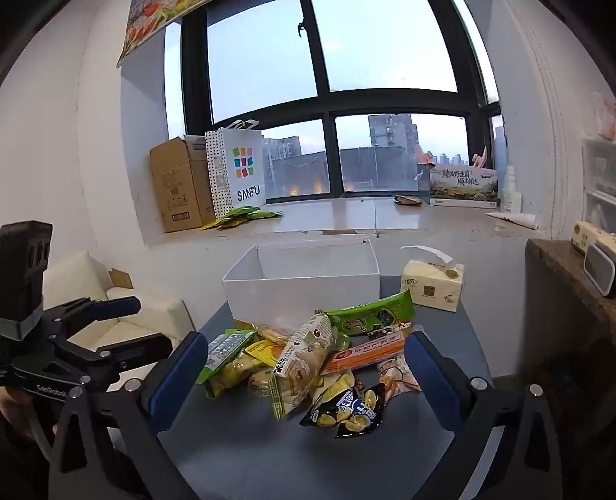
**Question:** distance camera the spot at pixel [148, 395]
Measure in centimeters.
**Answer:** 6.0 cm.

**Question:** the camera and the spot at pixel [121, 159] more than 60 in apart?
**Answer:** No.

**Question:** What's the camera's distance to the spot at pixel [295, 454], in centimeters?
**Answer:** 22.8 cm.

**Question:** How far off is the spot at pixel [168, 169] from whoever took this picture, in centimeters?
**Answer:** 81.2 cm.

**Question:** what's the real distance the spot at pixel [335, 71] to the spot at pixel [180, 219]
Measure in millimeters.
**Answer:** 1002 mm.

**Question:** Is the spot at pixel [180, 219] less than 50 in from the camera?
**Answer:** Yes.

